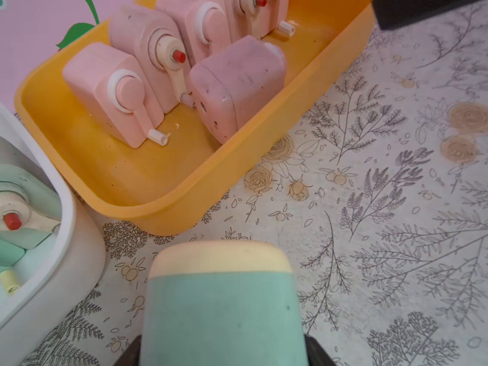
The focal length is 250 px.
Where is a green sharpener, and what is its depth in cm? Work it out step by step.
Position in the image: (220, 330)
Opposite edges: (143, 328), (302, 328)
Apparent size = 302 - 143 = 159 px
True size ≈ 4.8 cm
Depth = focal length * true size / apparent size = 250 * 4.8 / 159 = 7.5 cm
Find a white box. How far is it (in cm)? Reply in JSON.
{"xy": [75, 243], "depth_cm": 16.4}
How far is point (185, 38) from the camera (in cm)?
24.3
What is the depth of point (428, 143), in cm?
21.4
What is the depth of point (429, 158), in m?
0.21
